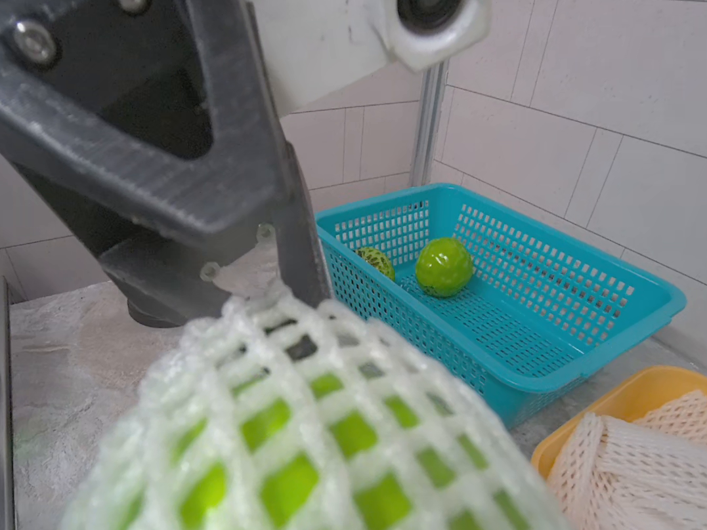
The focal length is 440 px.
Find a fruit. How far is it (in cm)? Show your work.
Position in the image: (443, 268)
Endpoints: (424, 248), (463, 287)
Size in the image = sqrt((463 - 424)^2 + (287 - 248)^2) = 55 px
Real size ≈ 7.1 cm
Depth = focal length * real size / size in the image = 440 * 7.1 / 55 = 56.8 cm
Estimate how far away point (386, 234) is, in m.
0.640
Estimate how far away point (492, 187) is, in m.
0.760
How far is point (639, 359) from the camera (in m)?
0.539
